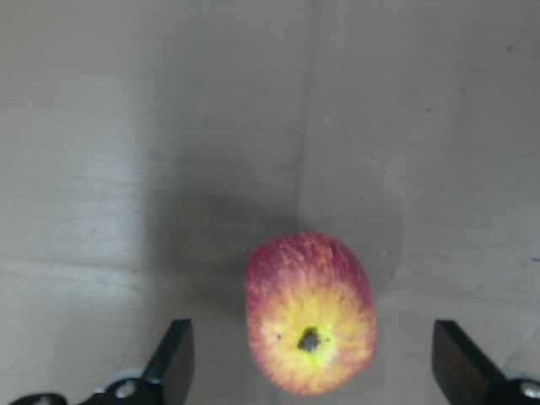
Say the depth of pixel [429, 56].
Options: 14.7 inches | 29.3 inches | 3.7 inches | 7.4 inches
7.4 inches
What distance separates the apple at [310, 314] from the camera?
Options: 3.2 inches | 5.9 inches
5.9 inches
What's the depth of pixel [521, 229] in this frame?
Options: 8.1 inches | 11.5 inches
8.1 inches
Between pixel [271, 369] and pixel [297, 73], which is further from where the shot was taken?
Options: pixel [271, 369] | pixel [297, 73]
pixel [297, 73]
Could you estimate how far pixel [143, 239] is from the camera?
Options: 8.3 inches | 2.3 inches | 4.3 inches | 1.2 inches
8.3 inches
